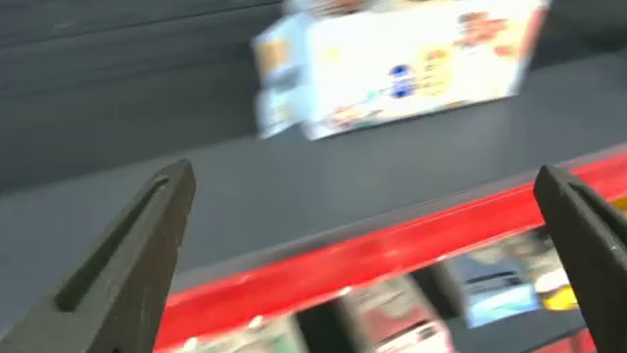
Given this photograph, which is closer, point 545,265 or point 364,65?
point 364,65

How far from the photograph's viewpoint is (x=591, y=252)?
3.84 inches

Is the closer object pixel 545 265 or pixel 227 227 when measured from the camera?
pixel 227 227

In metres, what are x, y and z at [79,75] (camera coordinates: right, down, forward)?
(-0.241, -0.104, 0.475)

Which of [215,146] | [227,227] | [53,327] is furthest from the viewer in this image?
[215,146]

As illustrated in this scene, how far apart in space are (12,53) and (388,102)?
0.361m

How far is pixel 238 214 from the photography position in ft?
1.092

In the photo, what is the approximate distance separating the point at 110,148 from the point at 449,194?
29.8 cm

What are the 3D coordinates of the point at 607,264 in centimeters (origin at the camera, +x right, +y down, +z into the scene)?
(6.3, 1.9, 9.1)

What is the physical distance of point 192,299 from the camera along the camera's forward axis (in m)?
0.293

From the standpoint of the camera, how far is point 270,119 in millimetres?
381

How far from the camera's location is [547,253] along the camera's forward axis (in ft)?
2.257

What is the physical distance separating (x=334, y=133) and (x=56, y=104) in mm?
295

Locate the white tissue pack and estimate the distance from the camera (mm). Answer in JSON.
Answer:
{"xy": [403, 48], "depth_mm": 344}

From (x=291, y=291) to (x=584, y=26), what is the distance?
1.591 feet

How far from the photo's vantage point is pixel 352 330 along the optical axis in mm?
651

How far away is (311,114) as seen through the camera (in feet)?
1.221

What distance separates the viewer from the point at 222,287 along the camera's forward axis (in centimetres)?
29.6
